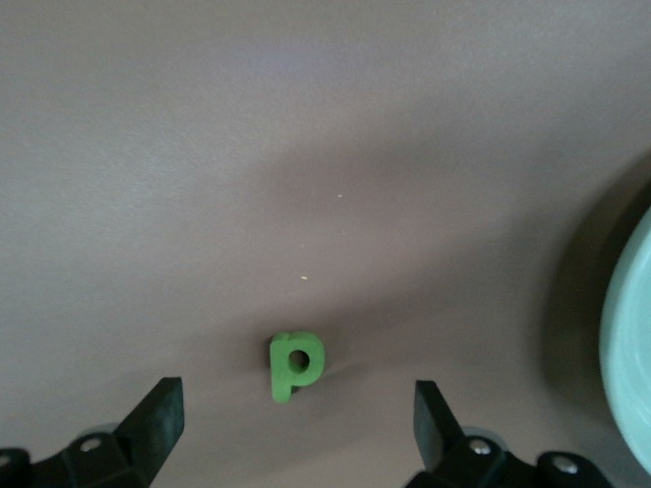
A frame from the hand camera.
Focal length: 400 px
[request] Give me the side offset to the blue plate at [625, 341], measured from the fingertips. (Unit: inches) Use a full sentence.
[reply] Relative to the jaws, the side-to-side position of the blue plate at [625, 341] is 5.6 inches to the right.
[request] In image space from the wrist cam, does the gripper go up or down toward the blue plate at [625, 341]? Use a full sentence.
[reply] For the fingers to point right at the blue plate at [625, 341], the wrist-cam view says move up.
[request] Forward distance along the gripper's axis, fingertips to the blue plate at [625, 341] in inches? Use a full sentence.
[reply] Along where the gripper points, the separation between its tips and the blue plate at [625, 341] is 0.3 inches.
